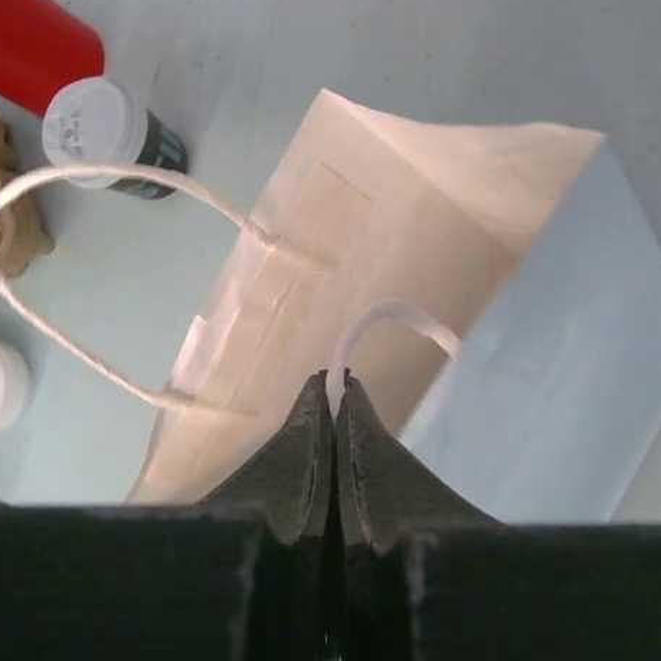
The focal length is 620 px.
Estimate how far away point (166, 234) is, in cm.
56.5
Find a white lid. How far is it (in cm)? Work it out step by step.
Position in the image: (95, 120)
Edges: (92, 78), (96, 163)
Size in pixels = √((96 − 92)² + (163 − 78)²) = 85 px
Actual size ≈ 6.8 cm
Depth = focal length × actual size ÷ size in pixels = 620 × 6.8 ÷ 85 = 49.6 cm
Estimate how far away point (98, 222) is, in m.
0.595
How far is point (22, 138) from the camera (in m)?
0.644
